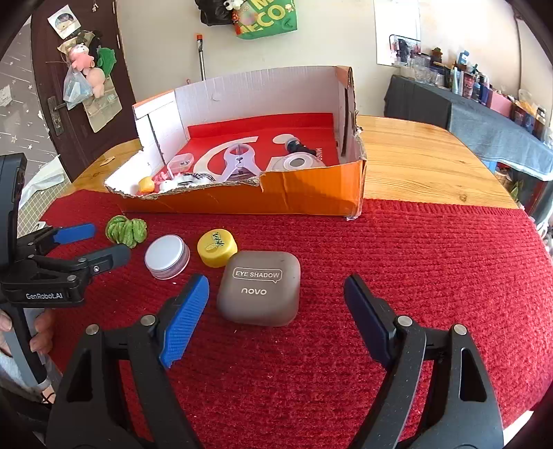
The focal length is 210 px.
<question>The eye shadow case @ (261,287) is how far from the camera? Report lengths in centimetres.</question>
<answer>11.2 cm</answer>
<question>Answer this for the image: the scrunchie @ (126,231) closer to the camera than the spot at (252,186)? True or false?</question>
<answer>false</answer>
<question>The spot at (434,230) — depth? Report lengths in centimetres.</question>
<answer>14.3 cm</answer>
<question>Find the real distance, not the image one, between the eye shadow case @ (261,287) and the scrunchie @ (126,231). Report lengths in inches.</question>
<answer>5.5 in</answer>
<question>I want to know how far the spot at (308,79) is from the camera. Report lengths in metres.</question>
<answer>0.253 m</answer>
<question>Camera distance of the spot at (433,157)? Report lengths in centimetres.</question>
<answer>23.8 cm</answer>
